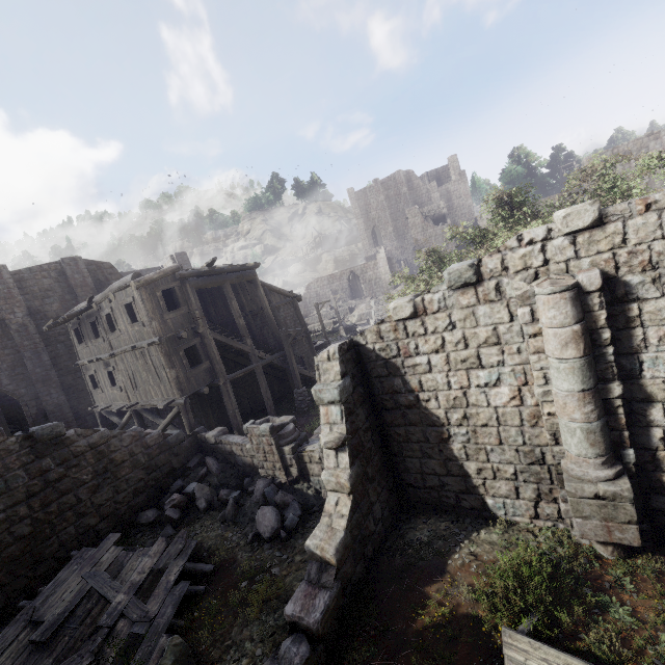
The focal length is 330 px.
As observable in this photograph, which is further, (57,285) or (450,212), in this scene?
(450,212)

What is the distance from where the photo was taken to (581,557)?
264 inches

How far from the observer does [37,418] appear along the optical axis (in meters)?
23.1

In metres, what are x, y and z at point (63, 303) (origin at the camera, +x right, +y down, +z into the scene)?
(-19.91, -2.12, 24.64)

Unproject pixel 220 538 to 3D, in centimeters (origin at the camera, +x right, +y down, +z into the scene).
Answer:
(-352, 649, 1047)

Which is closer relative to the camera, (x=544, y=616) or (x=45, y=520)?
(x=544, y=616)

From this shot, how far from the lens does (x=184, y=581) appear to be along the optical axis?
28.7 feet

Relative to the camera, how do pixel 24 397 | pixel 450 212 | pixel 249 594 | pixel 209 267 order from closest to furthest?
pixel 249 594, pixel 209 267, pixel 24 397, pixel 450 212

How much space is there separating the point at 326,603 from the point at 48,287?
28388 millimetres

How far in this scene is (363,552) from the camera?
7.68m

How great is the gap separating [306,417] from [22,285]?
73.0 feet

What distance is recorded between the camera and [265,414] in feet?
65.3

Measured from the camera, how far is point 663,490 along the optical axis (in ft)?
20.7

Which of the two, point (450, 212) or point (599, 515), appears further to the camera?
point (450, 212)

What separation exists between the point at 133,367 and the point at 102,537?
752cm

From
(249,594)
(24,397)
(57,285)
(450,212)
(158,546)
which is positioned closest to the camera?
(249,594)

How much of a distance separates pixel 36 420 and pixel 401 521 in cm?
2635

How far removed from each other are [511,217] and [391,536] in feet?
35.9

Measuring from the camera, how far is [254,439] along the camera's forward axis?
1195 centimetres

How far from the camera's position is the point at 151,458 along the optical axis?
1298 cm

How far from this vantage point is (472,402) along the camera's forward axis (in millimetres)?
7754

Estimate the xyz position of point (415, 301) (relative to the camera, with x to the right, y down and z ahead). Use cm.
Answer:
(193, -72, 779)

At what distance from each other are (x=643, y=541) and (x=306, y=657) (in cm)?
669
